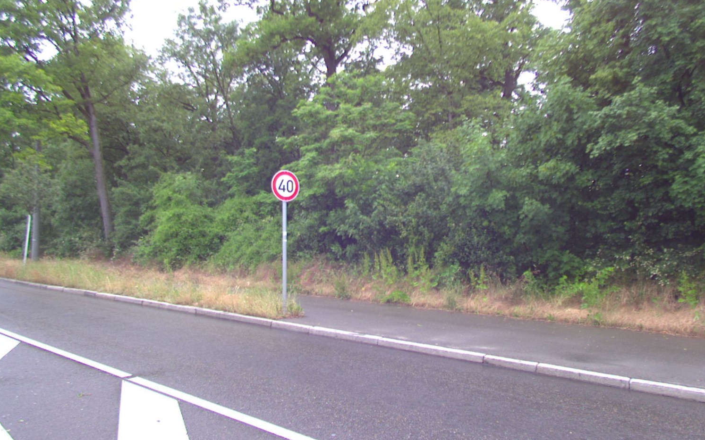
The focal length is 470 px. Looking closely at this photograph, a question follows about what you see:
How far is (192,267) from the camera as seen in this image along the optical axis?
19.9 meters

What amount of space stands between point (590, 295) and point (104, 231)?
29575 millimetres

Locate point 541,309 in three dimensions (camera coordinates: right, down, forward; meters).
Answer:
(4.09, 1.88, 10.28)

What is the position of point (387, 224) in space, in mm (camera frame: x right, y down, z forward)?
(1002, 122, 13558)

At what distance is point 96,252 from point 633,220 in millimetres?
26467

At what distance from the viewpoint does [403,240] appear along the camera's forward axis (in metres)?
14.1

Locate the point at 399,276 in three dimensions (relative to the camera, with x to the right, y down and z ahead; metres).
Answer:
(1.34, 1.59, 13.56)

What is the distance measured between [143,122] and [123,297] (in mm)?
17616

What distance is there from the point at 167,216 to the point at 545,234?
616 inches

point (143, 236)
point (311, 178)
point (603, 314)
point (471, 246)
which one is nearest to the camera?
point (603, 314)

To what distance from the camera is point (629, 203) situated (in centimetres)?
1058

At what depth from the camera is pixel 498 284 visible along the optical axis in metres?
11.7

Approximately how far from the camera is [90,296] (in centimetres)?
1273

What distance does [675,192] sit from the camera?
9.33 meters

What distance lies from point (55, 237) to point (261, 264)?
80.8ft

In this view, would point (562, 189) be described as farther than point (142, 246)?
No

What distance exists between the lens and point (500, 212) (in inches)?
483

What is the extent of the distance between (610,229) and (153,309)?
10707mm

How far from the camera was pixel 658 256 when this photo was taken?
10.7 metres

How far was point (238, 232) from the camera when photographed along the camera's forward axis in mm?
20616

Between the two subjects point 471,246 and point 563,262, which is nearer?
point 563,262

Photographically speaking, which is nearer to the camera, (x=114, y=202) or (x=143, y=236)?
(x=143, y=236)

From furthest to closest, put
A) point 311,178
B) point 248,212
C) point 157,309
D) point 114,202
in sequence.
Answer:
1. point 114,202
2. point 248,212
3. point 311,178
4. point 157,309
